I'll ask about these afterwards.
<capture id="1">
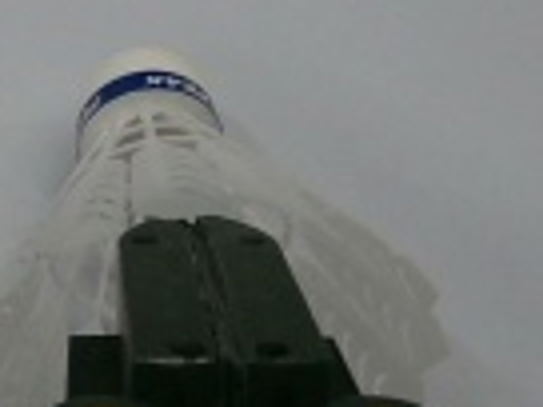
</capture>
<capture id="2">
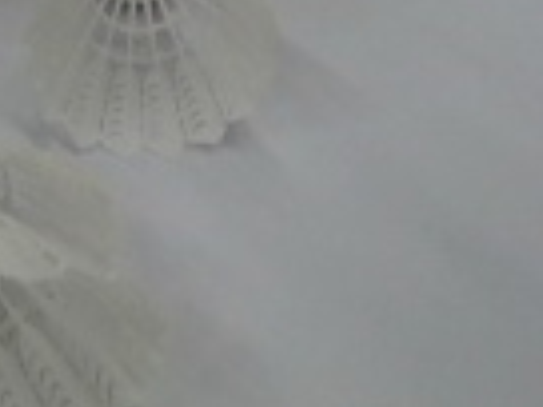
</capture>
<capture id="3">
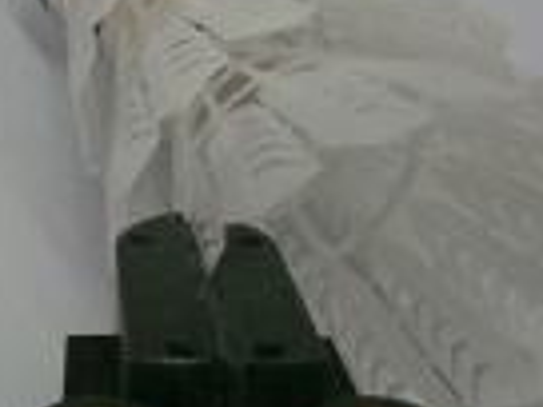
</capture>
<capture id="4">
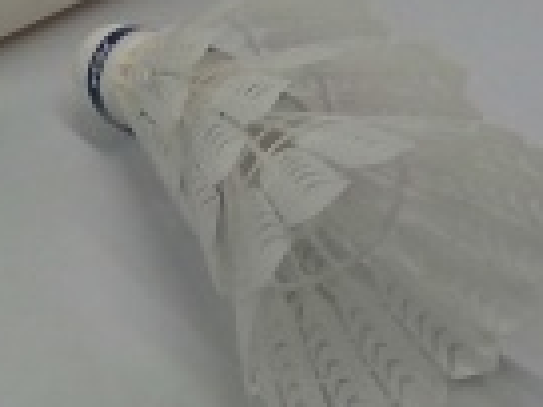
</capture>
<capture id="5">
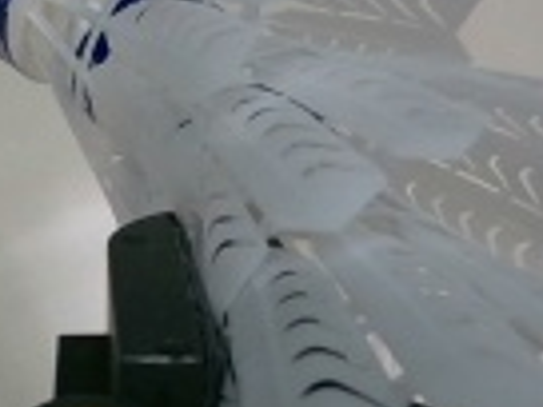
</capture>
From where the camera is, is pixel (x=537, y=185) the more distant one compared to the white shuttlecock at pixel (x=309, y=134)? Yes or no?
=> yes
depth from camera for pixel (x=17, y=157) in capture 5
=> 26 cm
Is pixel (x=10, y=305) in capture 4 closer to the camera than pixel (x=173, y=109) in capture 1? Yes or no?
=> no
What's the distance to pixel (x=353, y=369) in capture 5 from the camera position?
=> 8 cm
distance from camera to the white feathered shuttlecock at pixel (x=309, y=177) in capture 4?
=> 14 cm
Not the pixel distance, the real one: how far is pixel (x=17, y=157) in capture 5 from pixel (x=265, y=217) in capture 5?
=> 18 cm
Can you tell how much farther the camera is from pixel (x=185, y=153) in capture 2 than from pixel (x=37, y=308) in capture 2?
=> 4 cm
